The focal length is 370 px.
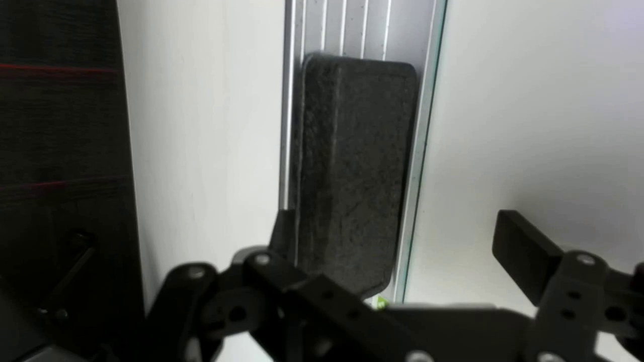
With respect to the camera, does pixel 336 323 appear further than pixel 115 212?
No

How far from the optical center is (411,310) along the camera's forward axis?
95 millimetres

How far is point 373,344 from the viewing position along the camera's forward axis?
0.07 meters

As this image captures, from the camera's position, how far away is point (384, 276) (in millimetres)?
201

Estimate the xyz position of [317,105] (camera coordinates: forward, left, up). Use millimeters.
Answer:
(155, 3, 32)

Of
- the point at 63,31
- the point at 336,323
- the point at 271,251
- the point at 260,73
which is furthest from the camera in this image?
the point at 63,31

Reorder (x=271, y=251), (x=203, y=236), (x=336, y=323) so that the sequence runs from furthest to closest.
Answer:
(x=203, y=236), (x=271, y=251), (x=336, y=323)

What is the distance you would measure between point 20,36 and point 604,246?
115.4 centimetres

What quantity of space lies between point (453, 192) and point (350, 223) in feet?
0.19

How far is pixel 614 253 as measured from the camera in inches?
5.43

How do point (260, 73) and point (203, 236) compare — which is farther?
point (203, 236)

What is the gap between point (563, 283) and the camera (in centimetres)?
9.5

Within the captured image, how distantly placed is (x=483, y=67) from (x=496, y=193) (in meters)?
0.06

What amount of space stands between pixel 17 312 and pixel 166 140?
366 mm

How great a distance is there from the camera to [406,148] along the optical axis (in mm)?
188

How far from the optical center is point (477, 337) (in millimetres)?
86

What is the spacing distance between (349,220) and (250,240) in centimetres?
25.9

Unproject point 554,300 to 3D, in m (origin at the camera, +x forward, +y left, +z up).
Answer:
(0.089, -0.055, -0.029)

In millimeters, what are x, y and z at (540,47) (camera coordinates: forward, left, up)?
(151, -88, 55)

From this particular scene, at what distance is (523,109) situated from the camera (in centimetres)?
15.9

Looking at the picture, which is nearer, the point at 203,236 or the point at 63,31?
the point at 203,236

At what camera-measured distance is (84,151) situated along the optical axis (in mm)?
999

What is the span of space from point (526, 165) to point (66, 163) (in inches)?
44.56
